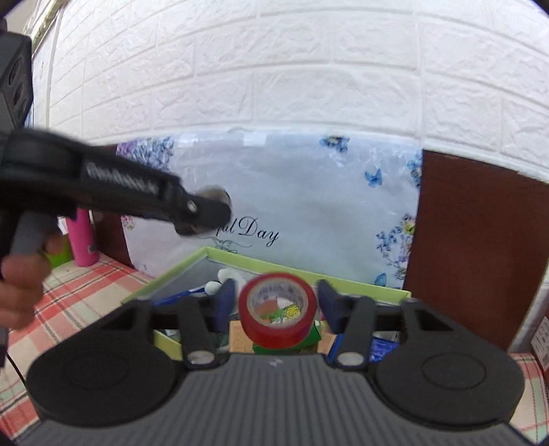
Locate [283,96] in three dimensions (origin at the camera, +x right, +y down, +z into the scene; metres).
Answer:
(0.010, -0.151, 0.282)

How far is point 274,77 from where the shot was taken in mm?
278

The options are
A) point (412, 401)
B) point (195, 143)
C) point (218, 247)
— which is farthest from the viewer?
point (218, 247)

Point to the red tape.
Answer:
(277, 314)

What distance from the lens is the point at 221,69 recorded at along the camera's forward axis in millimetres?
300

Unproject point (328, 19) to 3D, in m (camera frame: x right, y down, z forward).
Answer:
(0.063, -0.241, 0.228)

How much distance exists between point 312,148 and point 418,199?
12.6 centimetres

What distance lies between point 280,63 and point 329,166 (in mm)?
144

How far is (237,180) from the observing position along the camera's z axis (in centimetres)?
31.1

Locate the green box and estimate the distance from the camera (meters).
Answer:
(360, 290), 0.272 meters

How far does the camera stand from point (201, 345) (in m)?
0.06

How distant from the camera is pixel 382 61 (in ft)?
0.73

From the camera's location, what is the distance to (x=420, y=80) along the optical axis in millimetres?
214

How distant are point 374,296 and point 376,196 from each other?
4.43 inches

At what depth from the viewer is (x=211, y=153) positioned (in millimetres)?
315

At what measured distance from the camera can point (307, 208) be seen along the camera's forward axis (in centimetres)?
28.6

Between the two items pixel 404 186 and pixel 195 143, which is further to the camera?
pixel 195 143

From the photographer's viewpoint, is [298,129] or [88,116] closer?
[298,129]

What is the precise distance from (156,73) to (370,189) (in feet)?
1.24
